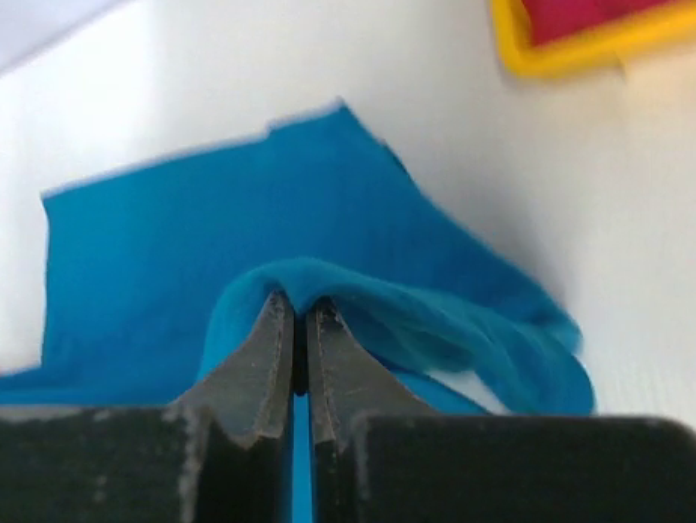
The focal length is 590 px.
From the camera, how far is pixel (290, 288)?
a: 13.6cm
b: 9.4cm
a: 13.6cm
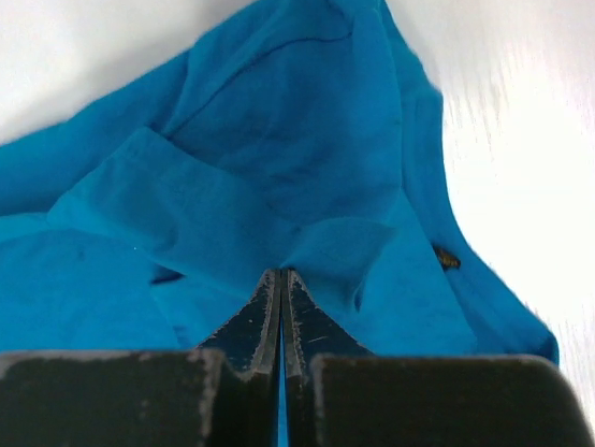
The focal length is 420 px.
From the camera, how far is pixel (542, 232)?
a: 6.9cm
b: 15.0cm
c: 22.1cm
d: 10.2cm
c: 22.1cm
